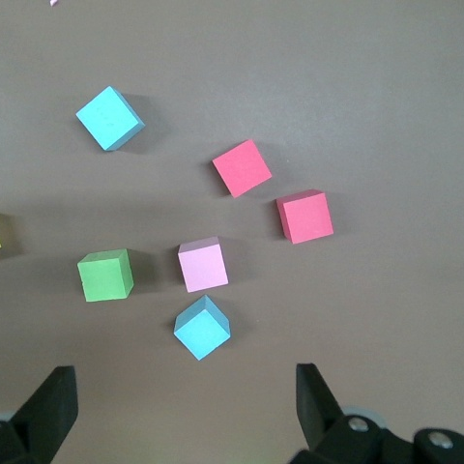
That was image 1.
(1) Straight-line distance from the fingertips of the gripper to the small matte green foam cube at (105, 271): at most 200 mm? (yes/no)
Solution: No
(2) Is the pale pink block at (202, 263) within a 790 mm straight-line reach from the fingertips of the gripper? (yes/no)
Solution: Yes
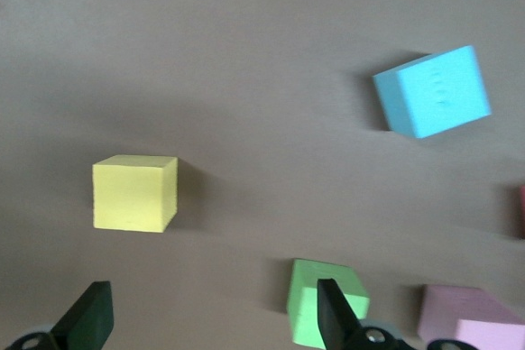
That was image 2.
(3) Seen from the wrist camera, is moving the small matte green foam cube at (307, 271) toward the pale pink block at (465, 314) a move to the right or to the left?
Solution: Right
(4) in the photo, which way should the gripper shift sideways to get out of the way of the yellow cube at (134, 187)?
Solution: Right
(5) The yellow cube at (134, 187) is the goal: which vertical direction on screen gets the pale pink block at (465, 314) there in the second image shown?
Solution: Up
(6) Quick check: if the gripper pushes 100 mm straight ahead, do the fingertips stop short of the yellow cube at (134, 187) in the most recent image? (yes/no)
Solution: Yes
